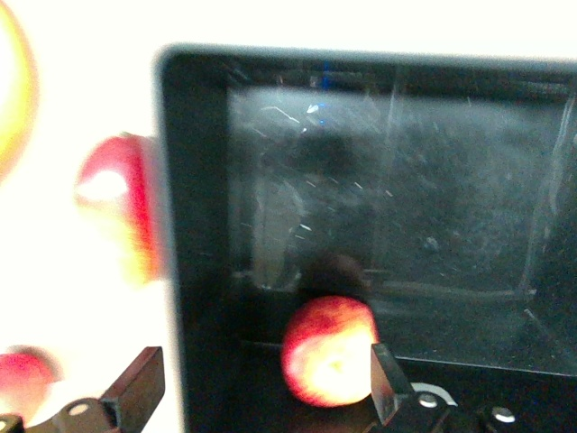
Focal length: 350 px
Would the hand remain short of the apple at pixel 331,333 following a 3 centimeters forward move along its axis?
Yes.
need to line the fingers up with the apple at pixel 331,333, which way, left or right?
Right.
